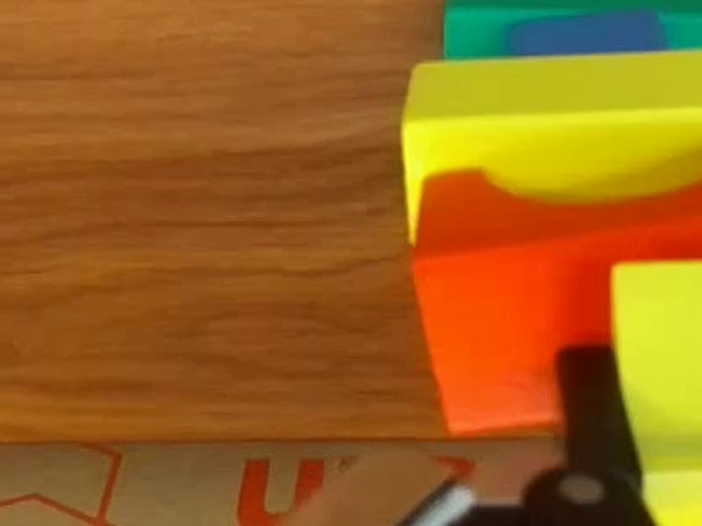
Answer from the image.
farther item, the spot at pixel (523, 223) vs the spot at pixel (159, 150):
the spot at pixel (159, 150)
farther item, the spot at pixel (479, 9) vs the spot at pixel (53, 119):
the spot at pixel (53, 119)
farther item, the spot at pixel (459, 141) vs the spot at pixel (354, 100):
the spot at pixel (354, 100)
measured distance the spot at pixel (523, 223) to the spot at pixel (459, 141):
0.022 meters
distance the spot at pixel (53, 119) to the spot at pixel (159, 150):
0.024 meters
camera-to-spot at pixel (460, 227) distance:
0.184 meters
